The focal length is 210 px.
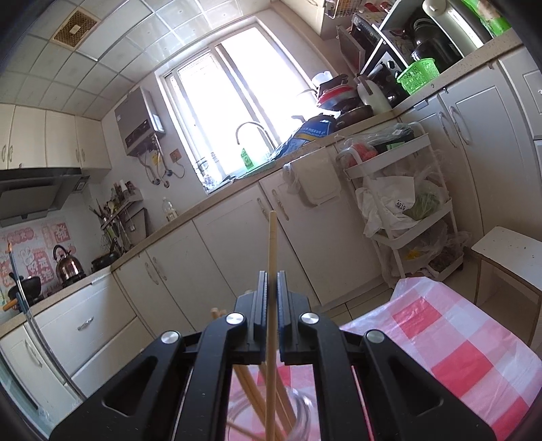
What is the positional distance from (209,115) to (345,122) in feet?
3.807

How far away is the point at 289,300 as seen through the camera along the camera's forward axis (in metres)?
0.096

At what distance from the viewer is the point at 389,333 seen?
0.217 m

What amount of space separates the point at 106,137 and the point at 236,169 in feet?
4.745

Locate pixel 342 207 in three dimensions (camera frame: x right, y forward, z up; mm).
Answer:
(288, 832, 85)

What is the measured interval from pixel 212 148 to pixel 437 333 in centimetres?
167.4

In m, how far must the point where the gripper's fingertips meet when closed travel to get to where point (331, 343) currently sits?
0.067

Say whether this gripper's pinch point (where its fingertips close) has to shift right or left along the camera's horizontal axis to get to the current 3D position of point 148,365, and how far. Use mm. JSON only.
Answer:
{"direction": "left", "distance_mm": 46}

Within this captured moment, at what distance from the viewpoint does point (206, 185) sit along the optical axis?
1.507m

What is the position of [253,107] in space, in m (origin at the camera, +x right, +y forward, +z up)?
(-0.148, 1.434, 0.942)

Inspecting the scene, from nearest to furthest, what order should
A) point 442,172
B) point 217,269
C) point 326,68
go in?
point 442,172, point 217,269, point 326,68

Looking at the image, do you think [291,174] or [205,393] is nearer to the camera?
[205,393]

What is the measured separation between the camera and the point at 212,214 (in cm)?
92.4

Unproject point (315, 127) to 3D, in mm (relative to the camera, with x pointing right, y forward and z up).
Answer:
(192, 857, 453)

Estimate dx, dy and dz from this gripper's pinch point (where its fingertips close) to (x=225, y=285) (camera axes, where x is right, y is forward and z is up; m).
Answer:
(-0.231, 0.840, -0.244)

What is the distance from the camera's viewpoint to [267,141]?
1416mm

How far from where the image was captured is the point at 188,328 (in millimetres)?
1052

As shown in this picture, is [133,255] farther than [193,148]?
No

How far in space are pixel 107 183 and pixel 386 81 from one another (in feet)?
7.544

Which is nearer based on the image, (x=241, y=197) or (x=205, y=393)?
(x=205, y=393)

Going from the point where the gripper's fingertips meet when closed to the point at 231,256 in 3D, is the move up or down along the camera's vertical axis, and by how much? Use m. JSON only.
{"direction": "down", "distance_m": 0.098}

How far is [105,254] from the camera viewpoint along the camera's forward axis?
1181 mm

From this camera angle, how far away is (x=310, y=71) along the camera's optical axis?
129.0 cm

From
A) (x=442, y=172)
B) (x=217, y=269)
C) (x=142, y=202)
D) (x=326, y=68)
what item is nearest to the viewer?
(x=442, y=172)

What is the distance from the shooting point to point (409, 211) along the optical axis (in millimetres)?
624

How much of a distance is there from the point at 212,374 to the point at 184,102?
1.967 meters

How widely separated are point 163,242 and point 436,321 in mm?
1115
